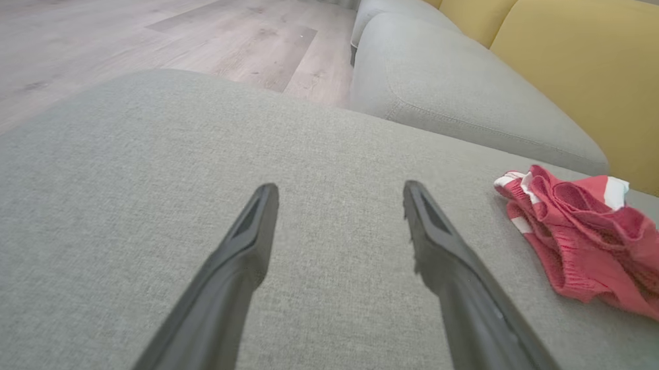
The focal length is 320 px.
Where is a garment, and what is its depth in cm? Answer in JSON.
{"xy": [589, 241], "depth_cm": 23.8}
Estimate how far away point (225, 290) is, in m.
0.068
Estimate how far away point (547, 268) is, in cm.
25.7
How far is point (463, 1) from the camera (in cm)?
206.5
